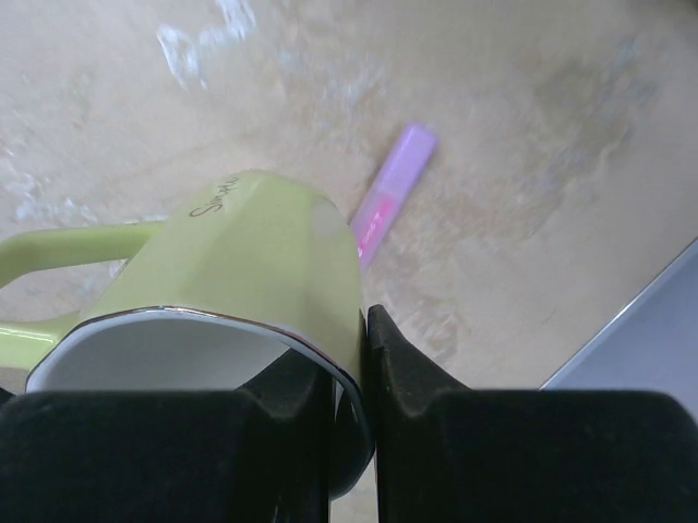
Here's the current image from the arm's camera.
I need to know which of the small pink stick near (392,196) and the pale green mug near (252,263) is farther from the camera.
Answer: The small pink stick is the farther one.
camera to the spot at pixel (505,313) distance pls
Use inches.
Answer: 12.9 in, roughly.
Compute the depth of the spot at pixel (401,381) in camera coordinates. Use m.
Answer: Approximately 0.082 m.
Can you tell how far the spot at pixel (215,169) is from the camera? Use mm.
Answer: Estimated at 265 mm.
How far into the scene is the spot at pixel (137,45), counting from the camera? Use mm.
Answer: About 239 mm.
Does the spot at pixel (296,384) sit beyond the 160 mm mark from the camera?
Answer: No.
